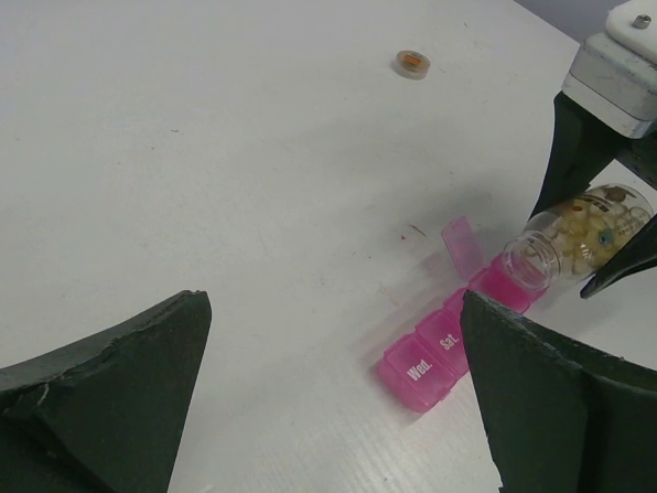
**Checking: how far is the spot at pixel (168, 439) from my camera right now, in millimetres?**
116

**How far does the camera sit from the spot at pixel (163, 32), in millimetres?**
454

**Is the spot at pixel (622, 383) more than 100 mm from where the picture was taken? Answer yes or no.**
no

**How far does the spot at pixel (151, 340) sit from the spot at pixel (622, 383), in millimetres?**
98

